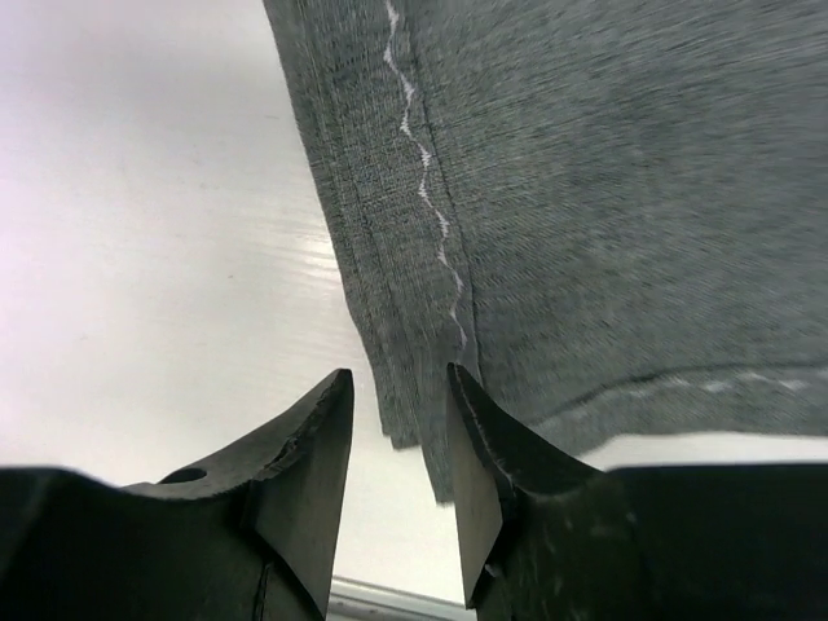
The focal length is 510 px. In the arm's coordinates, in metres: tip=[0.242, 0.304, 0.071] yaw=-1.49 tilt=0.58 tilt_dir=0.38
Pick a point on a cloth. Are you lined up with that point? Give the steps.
Cloth: at (573, 190)
Going straight down, the gripper lands at: (421, 335)
Offset right in the image ≈ 0.048 m
Offset up in the image ≈ 0.050 m
Image right, in the arm's axes = (cos(yaw), sin(yaw)) = (cos(-1.49), sin(-1.49)) = (0.081, -0.997)
Image up, in the arm's axes = (-sin(yaw), cos(yaw)) = (0.997, 0.081)
Move = offset right × image right + offset up × image up = 0.048 × (0.081, -0.997) + 0.050 × (0.997, 0.081) = (0.054, -0.044) m
Target = tip + move = (0.242, 0.304) + (0.054, -0.044) = (0.296, 0.260) m
Distance to move = √(0.054² + (-0.044)²) = 0.070 m
Lined up (within 0.02 m)? 0.070 ≥ 0.02, so no
